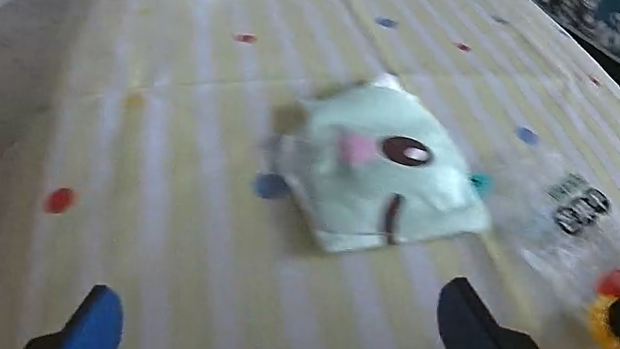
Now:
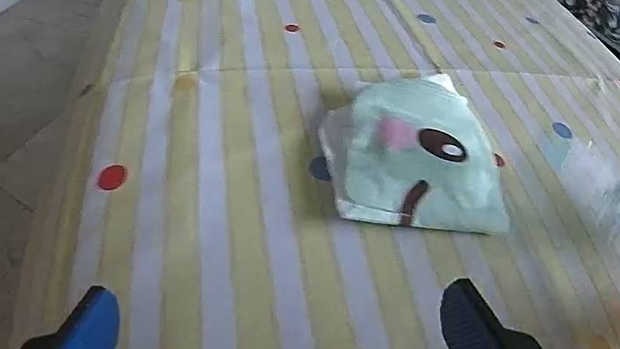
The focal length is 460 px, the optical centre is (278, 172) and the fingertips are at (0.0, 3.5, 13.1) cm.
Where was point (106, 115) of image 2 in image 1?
[56, 136]
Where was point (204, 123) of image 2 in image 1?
[152, 141]
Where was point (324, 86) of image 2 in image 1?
[276, 98]
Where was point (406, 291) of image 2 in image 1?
[351, 312]
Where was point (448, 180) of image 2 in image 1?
[402, 193]
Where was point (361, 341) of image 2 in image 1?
out of view
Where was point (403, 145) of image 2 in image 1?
[356, 157]
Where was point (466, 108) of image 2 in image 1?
[421, 117]
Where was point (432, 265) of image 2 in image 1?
[382, 283]
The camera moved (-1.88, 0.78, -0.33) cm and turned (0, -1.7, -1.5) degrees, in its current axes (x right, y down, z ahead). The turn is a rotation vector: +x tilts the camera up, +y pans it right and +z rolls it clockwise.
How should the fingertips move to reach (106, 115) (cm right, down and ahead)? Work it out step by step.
Match in image 1: (56, 136)
Lens distortion: too large to triangulate
Depth by eye ≈ 22.6 cm
Right of the camera ≈ -9.0 cm
Down from the camera ≈ -2.9 cm
Offset = (right, down, depth) − fingertips = (-9.0, -2.9, 22.6) − (0.0, 3.5, 13.1) = (-9.0, -6.4, 9.5) cm
Between the fingers? no
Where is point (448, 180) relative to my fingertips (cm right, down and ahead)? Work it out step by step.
Match in image 1: (402, 193)
Lens distortion: too large to triangulate
Depth by eye ≈ 19.4 cm
Right of the camera ≈ 7.5 cm
Down from the camera ≈ 0.3 cm
Offset = (right, down, depth) − fingertips = (7.5, 0.3, 19.4) − (0.0, 3.5, 13.1) = (7.5, -3.2, 6.3) cm
Between the fingers? no
